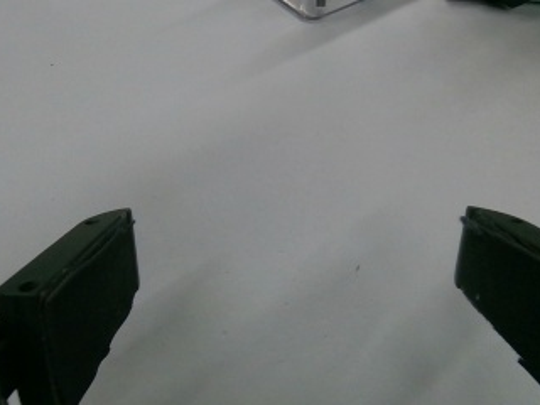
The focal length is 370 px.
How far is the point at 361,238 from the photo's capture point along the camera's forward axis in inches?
5.23

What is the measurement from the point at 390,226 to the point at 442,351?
0.145ft

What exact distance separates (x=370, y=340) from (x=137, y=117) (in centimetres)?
13.1

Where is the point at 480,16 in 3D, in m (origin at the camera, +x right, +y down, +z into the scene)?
(0.123, -0.109, 0.217)

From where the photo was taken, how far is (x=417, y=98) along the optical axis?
0.175 meters

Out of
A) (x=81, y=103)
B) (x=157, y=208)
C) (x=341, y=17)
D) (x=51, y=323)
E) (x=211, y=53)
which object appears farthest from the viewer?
(x=341, y=17)

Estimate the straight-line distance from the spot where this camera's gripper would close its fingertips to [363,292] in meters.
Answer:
0.034

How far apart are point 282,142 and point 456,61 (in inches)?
4.28

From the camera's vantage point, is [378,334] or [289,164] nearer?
[378,334]

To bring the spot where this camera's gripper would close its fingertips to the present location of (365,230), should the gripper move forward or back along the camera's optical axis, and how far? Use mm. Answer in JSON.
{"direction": "forward", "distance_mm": 21}

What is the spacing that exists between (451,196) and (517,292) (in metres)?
0.075

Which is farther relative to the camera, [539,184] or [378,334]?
[539,184]

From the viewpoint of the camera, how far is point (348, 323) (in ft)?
0.381

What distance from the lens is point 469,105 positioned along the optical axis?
17.4 centimetres

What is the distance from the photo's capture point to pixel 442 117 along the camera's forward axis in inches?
6.63

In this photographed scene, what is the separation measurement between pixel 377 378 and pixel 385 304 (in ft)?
0.075

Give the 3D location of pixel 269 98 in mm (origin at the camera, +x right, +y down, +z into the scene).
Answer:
(-1, -49, 172)

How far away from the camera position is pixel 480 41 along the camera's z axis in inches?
7.97

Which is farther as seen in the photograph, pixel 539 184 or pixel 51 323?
pixel 539 184

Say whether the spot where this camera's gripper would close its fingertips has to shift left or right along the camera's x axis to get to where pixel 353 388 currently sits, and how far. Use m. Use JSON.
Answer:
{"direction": "right", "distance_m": 0.018}

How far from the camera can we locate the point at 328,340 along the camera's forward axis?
113 millimetres

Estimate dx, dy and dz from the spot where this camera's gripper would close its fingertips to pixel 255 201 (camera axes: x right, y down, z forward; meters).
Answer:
(-0.012, -0.008, 0.026)

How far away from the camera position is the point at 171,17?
0.207 meters

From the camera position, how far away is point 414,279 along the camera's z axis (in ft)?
0.410

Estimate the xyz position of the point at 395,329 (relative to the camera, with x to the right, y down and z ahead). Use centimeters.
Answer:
(3.9, 4.0, 11.6)

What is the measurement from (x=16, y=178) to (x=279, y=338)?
0.397 feet

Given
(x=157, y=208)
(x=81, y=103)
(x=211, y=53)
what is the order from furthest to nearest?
(x=211, y=53), (x=81, y=103), (x=157, y=208)
